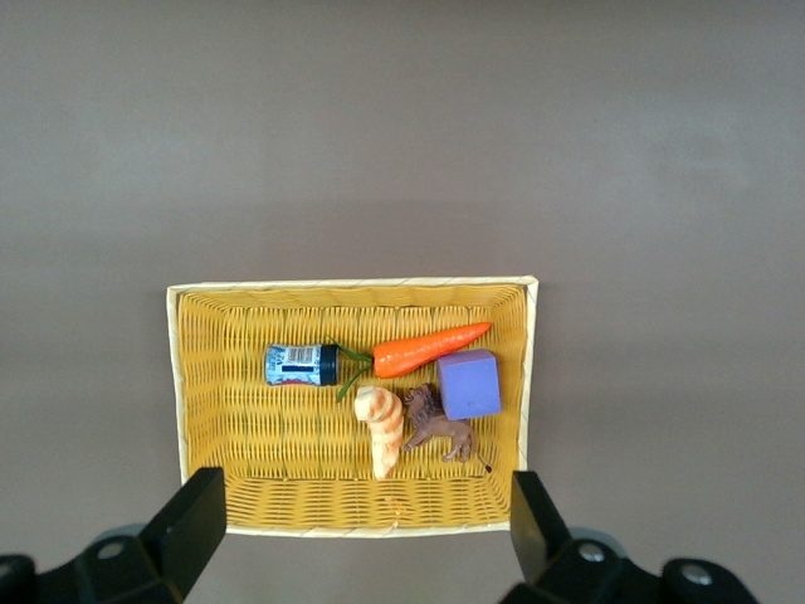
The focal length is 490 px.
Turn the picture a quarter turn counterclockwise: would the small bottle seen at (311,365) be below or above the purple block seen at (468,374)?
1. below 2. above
1.
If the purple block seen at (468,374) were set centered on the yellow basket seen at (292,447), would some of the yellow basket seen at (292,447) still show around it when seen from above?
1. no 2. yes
2.
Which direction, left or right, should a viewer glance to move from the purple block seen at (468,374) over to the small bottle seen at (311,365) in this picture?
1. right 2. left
2.
